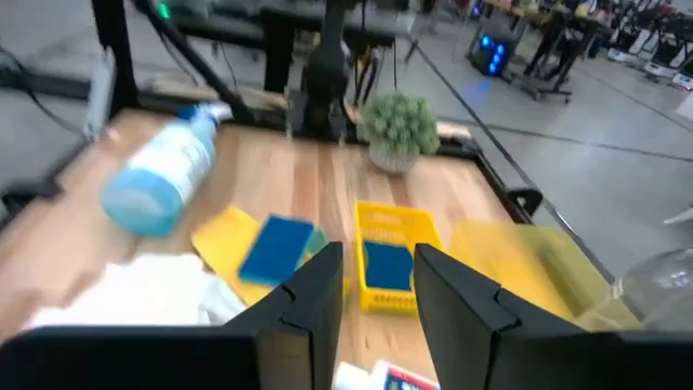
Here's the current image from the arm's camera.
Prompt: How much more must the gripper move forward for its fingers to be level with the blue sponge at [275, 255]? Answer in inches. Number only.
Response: 11.2

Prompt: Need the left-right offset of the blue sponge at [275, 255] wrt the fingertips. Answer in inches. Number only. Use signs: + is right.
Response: -3.8

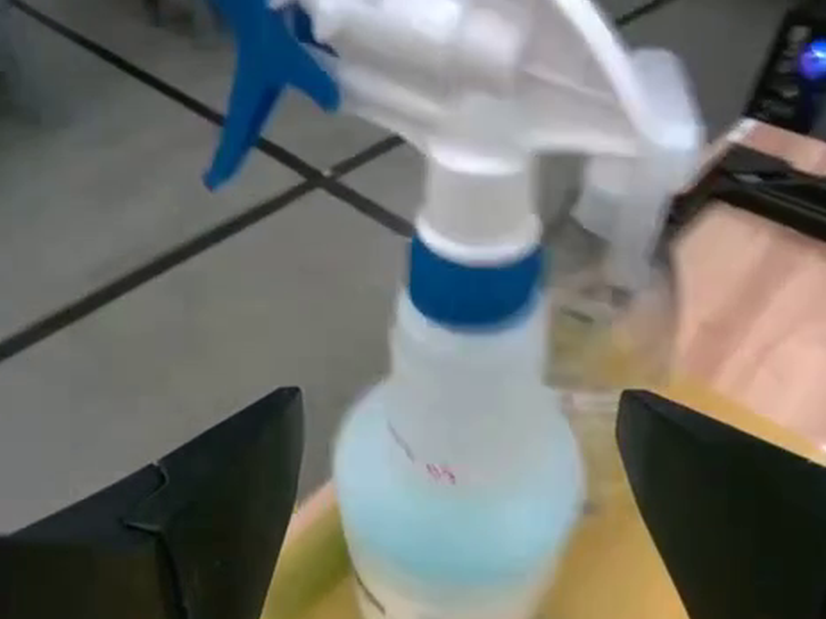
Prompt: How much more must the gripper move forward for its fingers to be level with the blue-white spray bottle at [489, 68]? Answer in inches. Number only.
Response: 1.1

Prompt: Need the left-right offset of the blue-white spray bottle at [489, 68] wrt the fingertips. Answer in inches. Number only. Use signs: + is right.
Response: +0.2

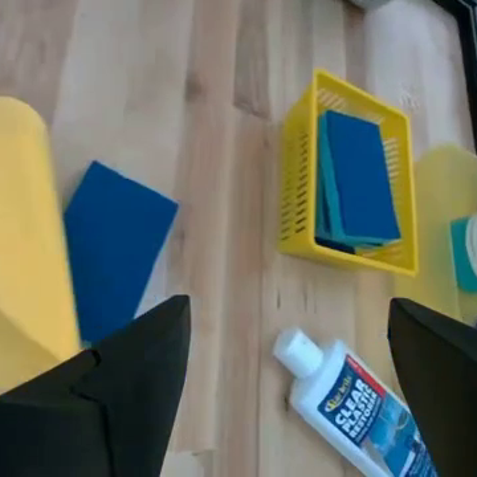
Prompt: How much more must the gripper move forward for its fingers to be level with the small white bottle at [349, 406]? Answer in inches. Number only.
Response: 6.0

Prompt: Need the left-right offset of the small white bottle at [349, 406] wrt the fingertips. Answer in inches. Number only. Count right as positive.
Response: +2.4

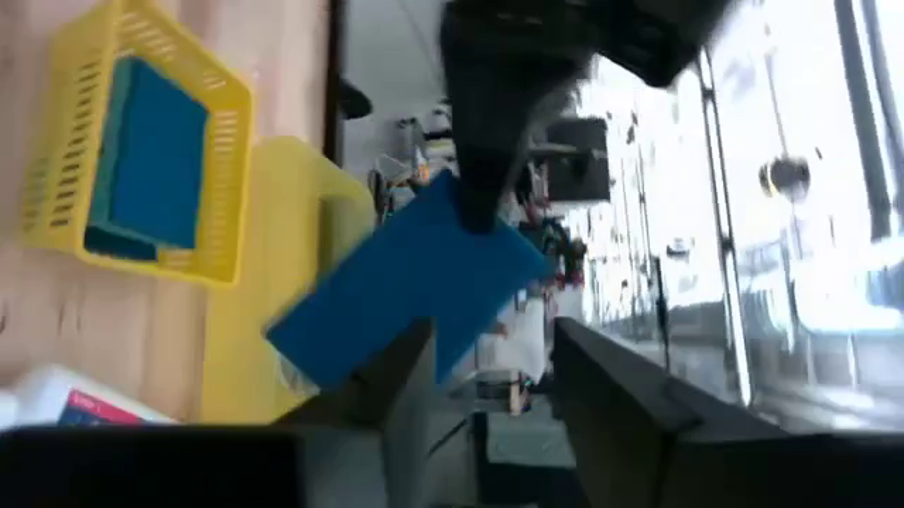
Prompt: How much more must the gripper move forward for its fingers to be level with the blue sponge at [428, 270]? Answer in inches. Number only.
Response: 3.1

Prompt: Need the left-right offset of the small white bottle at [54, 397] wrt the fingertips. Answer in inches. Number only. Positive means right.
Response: -8.0

